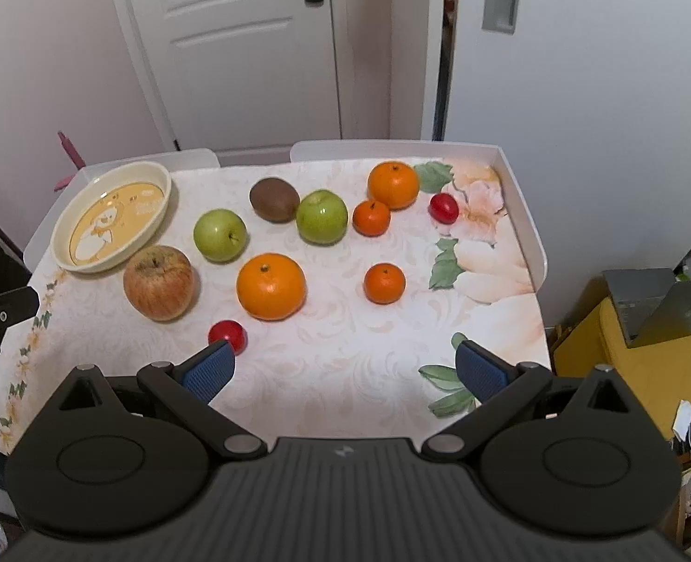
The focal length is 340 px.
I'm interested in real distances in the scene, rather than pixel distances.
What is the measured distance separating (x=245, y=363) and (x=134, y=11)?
4.605 feet

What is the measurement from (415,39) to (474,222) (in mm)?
325

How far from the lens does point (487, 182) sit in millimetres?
395

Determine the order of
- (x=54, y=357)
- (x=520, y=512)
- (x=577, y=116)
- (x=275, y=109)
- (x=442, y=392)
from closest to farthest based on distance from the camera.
1. (x=520, y=512)
2. (x=442, y=392)
3. (x=54, y=357)
4. (x=577, y=116)
5. (x=275, y=109)

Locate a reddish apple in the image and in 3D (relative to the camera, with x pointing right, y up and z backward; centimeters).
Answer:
(159, 282), at (-16.2, -0.3, -27.3)

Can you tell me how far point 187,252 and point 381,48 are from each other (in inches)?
41.90

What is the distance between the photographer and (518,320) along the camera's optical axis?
0.959ft

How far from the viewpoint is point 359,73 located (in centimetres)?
110.8

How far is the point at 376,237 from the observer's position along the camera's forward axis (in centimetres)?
36.5

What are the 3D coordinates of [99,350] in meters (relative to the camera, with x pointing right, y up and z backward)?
(-0.261, -0.079, -0.295)

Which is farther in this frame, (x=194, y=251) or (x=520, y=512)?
(x=194, y=251)

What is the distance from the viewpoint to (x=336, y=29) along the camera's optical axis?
0.96 m

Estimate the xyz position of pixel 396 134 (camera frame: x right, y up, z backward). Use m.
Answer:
(0.163, 0.462, -1.021)

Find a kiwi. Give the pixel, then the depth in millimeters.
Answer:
[273,199], 364 millimeters

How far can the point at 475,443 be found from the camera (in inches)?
2.30

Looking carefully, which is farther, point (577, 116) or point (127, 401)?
point (577, 116)

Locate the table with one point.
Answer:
(348,348)

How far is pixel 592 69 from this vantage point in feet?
1.09

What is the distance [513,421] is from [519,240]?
12.92 inches

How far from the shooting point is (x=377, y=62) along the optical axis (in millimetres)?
1067
